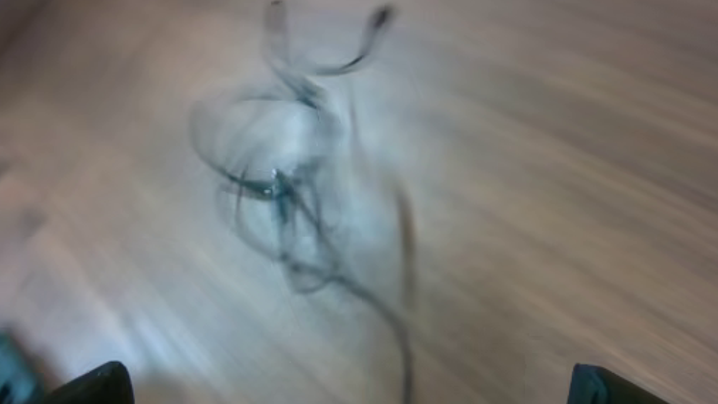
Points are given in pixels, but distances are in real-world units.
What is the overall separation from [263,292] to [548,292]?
26.6 centimetres

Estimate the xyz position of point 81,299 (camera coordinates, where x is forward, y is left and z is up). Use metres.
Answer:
(0.516, 0.316, -0.112)

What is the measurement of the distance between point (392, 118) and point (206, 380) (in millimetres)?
325

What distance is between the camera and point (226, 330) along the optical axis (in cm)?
45.3

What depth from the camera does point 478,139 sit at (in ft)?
1.50

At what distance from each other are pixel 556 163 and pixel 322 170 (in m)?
0.23

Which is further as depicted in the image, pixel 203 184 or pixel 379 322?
pixel 203 184

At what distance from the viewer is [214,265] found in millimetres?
485

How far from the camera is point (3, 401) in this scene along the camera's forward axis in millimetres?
453

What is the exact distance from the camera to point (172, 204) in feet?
1.74

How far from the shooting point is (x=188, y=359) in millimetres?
453

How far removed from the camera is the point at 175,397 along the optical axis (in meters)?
0.44

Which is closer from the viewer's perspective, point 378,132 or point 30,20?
point 378,132

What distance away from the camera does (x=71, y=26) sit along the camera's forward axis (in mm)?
715

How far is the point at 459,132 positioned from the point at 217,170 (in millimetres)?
273

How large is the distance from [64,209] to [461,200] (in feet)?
1.60

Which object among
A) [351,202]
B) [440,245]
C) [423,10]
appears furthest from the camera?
[423,10]

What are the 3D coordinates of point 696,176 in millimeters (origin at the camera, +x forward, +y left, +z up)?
(391, -288, 22)

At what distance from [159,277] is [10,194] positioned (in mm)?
289

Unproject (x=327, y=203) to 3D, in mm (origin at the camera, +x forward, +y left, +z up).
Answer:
(477, 33, -2)

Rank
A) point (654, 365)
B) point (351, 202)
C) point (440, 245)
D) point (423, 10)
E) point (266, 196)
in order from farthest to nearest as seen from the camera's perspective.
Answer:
point (423, 10) > point (266, 196) > point (351, 202) > point (440, 245) > point (654, 365)

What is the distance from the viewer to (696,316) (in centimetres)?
35.2

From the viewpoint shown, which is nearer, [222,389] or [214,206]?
[222,389]
